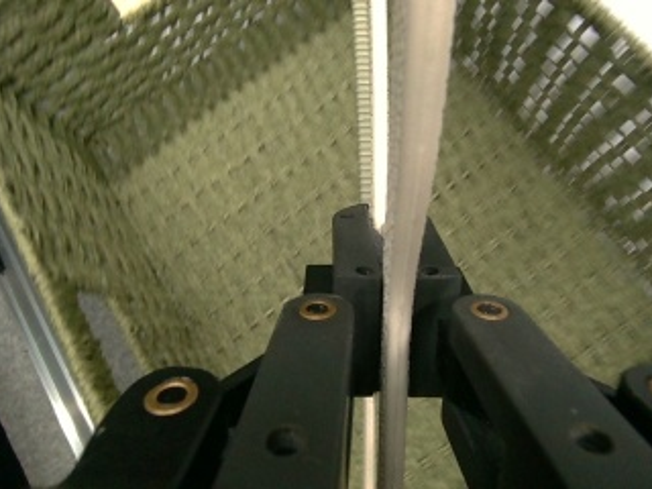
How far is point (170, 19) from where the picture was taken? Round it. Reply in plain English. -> Point (170, 19) is at a depth of 29 cm.
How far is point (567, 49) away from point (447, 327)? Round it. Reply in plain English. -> A string stretched from point (567, 49) to point (447, 327) would measure 18 cm.
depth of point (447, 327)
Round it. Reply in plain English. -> The depth of point (447, 327) is 8 cm.
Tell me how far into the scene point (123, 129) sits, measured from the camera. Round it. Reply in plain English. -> Seen from the camera, point (123, 129) lies at a depth of 33 cm.
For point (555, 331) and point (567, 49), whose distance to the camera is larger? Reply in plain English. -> Of point (555, 331) and point (567, 49), the more distant from the viewpoint is point (555, 331).
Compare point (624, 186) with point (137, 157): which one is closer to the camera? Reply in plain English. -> Between point (624, 186) and point (137, 157), the one closer to the camera is point (624, 186).
